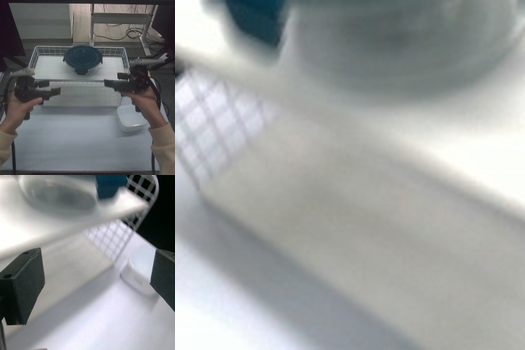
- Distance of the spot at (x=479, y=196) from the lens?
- 7.5 inches
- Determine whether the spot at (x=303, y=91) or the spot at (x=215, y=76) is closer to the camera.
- The spot at (x=303, y=91)
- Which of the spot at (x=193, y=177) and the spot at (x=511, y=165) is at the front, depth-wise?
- The spot at (x=511, y=165)
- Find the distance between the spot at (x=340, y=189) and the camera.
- 17.8 inches
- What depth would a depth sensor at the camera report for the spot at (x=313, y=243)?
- 16.7 inches
